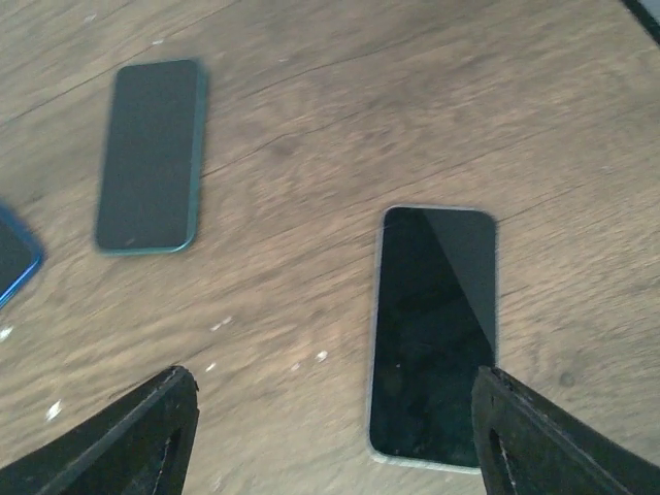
### From where this photo was taken, how far away is the spot at pixel 270,293? Answer in a sentence.
Its depth is about 26 cm.

### From where this photo was taken, how far away is the spot at pixel 518,316? Answer in a sentence.
Its depth is about 23 cm.

### From where this photo was taken, how far away is the spot at pixel 612,424? Answer in a sentence.
Its depth is about 22 cm.

### From where this photo was taken, how far away is the spot at pixel 353,23? Answer in a sentence.
Its depth is about 29 cm.

### From where this photo was taken, how far away is the spot at pixel 400,433? Answer in a sentence.
Its depth is about 22 cm.

### From where this photo was taken, how far away is the spot at pixel 536,63? Answer in a sentence.
Its depth is about 27 cm.

